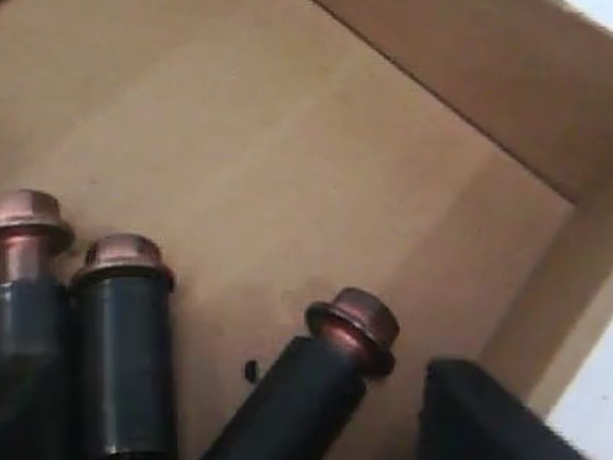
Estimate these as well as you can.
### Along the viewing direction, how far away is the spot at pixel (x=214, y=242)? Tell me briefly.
The depth is 7.6 inches.

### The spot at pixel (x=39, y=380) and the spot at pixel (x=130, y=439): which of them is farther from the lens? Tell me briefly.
The spot at pixel (x=130, y=439) is the more distant one.

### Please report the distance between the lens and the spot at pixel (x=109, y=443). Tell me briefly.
The spot at pixel (x=109, y=443) sits about 6.1 inches away.

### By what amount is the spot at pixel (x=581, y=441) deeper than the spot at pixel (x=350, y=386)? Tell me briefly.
Looks like 1.1 inches.

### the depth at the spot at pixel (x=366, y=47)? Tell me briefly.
Depth: 8.9 inches.

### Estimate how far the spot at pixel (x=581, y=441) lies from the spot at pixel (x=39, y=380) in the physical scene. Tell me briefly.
roughly 5.3 inches

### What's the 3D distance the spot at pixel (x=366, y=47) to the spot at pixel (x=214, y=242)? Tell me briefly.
About 2.7 inches, straight-line.

